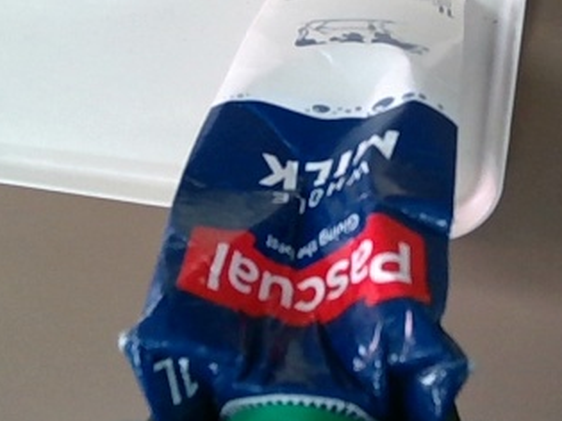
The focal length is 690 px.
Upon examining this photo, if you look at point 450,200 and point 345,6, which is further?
point 345,6

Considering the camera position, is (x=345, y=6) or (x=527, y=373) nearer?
(x=345, y=6)

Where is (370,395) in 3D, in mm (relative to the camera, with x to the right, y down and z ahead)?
(15, 31, 119)

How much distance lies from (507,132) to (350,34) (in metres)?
0.111

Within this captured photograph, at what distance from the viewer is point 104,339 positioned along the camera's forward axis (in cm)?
43.0

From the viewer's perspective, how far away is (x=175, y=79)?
0.322 m

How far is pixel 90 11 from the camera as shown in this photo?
1.040 ft

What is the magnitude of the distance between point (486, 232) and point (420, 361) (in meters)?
0.210

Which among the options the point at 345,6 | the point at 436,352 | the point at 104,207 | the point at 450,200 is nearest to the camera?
the point at 436,352

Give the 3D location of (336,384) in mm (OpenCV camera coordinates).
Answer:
(10, 29, 120)

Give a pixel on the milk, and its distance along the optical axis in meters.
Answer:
[322, 248], 0.142 meters

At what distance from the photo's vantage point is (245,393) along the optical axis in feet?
0.398

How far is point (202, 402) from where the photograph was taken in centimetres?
12.7

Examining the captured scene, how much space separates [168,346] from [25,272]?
1.067 feet

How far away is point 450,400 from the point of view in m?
0.118

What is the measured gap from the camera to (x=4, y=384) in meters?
0.482

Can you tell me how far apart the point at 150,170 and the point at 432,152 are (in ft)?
0.731

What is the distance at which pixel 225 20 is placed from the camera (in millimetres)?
298
